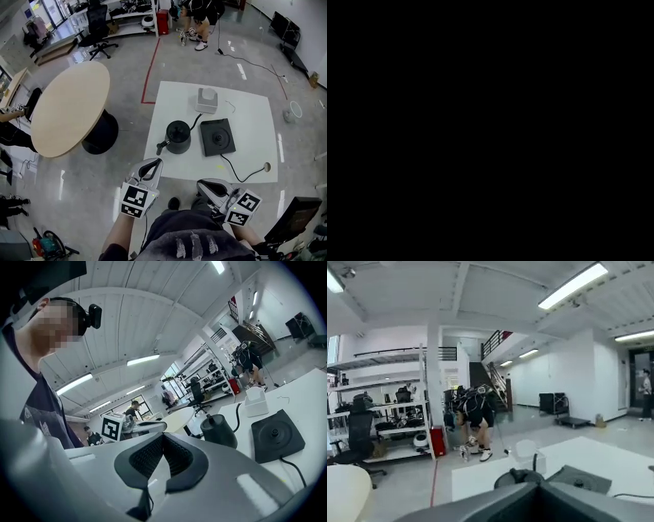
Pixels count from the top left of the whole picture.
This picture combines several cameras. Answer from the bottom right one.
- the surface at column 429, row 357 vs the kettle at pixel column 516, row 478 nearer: The kettle at pixel column 516, row 478
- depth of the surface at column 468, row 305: 9 feet
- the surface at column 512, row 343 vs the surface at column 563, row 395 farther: The surface at column 512, row 343
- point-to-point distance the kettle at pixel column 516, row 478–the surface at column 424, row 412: 8 feet
